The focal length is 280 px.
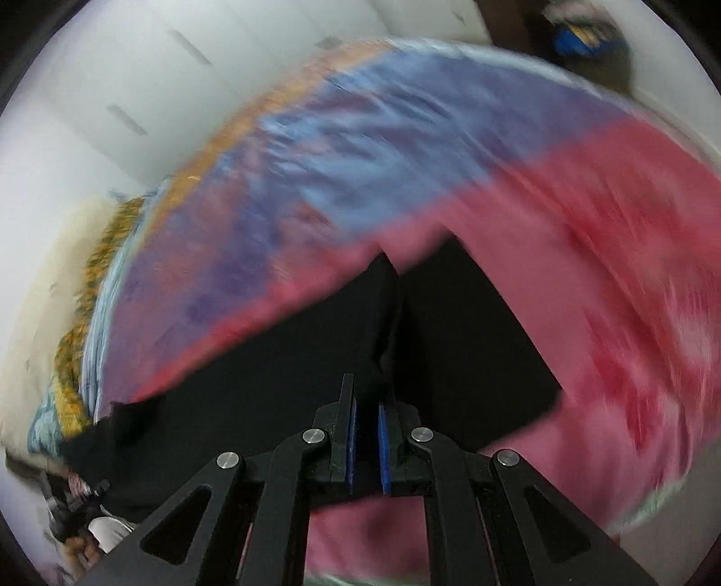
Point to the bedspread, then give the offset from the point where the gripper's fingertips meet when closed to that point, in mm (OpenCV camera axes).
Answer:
(405,171), offset (32, -146, 71)

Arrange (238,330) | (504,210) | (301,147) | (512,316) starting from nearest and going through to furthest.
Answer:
(512,316), (504,210), (238,330), (301,147)

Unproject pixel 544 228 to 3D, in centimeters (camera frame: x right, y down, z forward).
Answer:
(10.0, -4.5, 12.5)

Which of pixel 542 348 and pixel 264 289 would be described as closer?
pixel 542 348

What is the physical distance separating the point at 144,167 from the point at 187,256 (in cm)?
217.2

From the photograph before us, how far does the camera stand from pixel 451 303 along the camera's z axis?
142 millimetres

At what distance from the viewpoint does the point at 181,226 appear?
498mm

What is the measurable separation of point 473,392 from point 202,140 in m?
2.34

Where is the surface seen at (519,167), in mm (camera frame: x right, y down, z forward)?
(106, -96, 148)

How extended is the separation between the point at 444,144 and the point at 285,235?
0.16 metres

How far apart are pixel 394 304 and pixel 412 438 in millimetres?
86

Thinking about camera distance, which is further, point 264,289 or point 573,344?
point 264,289

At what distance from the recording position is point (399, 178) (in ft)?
0.66

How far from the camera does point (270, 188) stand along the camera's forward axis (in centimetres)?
31.1

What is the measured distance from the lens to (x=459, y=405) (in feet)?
0.38

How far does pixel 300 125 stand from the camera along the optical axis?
0.37 meters

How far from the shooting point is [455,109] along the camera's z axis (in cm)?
20.6

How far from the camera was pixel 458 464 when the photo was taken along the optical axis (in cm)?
6.2

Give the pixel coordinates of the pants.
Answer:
(293, 374)
